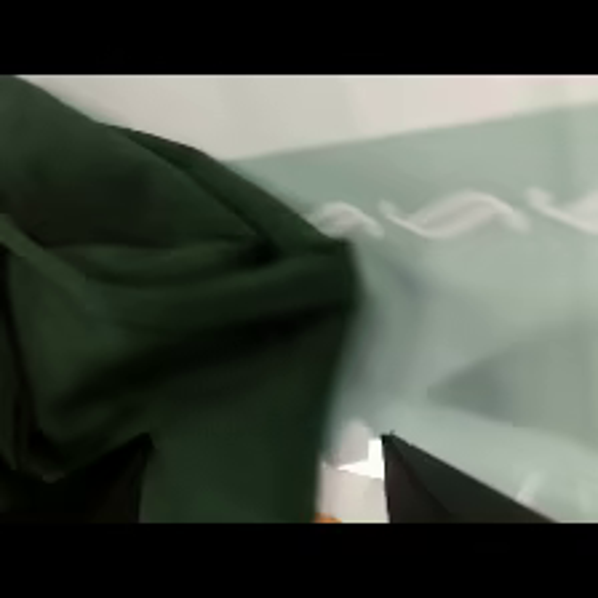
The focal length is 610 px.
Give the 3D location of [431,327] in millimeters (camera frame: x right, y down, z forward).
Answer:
(45, -1, 162)

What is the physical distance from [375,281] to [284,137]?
0.152ft

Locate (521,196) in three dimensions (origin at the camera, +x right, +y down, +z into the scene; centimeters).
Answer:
(5.7, -3.0, 13.4)

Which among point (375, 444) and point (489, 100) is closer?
point (489, 100)

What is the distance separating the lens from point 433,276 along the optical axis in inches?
6.12

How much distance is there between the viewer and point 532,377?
149 mm

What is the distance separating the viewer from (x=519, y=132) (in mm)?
130

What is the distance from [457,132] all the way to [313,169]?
0.040 metres

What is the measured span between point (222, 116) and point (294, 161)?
0.027m

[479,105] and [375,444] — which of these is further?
[375,444]

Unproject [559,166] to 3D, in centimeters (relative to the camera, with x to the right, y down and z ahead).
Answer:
(6.2, -3.4, 12.8)

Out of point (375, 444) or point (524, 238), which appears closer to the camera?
point (524, 238)

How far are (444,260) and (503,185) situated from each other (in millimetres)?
23

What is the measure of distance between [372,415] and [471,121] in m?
0.090

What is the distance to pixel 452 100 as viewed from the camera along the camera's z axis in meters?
0.136

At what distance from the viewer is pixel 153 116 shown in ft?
0.636

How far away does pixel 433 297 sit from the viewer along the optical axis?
158 millimetres

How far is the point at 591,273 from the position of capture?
13.2 cm

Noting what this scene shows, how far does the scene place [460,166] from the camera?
0.140 m

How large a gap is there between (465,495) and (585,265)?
5.9 centimetres

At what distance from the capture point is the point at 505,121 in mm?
131
